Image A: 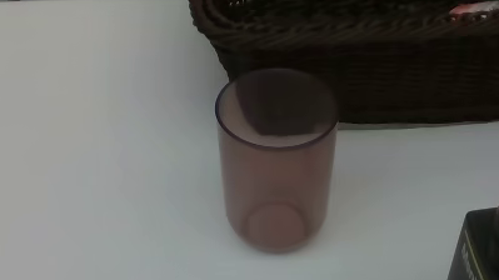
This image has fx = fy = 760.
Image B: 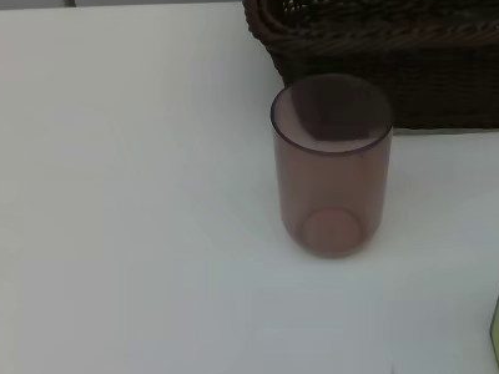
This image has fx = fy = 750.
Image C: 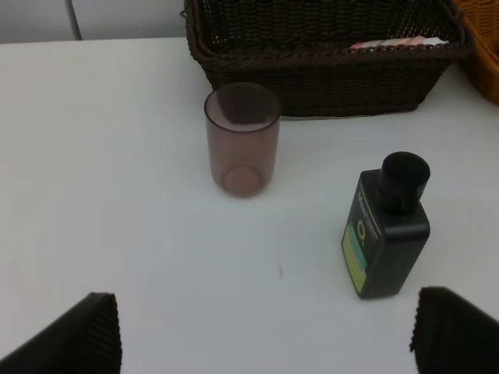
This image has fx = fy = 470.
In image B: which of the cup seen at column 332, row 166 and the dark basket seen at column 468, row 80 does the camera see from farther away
the dark basket
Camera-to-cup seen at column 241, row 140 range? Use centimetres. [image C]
The camera is 40.4 centimeters from the cup seen at column 241, row 140.
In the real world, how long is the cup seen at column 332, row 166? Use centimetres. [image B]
It measures roughly 10.9 centimeters.
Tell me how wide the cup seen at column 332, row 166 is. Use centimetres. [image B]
The cup seen at column 332, row 166: about 6.3 centimeters.
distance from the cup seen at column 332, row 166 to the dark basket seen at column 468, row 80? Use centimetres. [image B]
About 14.7 centimeters apart.
